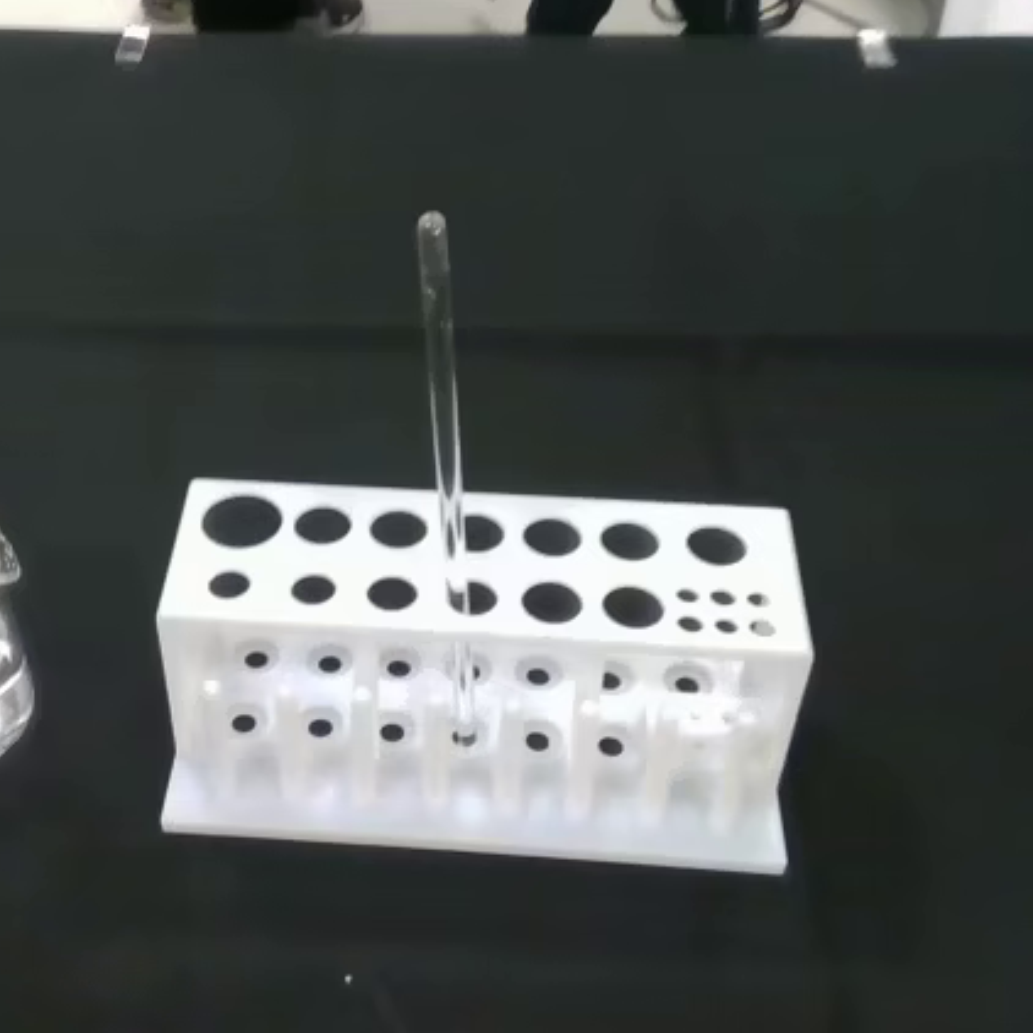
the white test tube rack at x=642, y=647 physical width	13.2 cm
